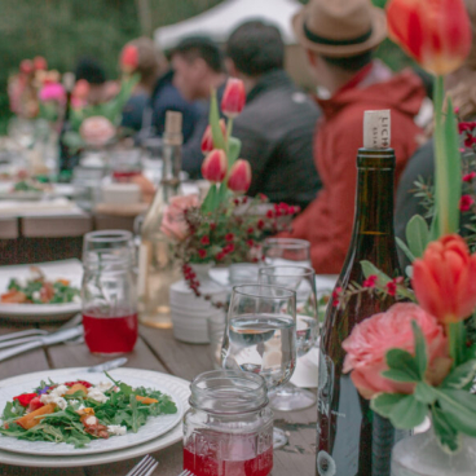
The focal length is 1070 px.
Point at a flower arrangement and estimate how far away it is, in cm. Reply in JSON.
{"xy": [224, 201], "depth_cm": 136.9}
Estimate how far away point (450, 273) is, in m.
0.749
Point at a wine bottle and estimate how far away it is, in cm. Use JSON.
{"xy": [343, 317], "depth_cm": 99.3}
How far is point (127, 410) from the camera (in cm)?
107.5
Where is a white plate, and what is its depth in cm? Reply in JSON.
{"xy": [74, 461], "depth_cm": 98.8}
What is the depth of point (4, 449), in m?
1.002
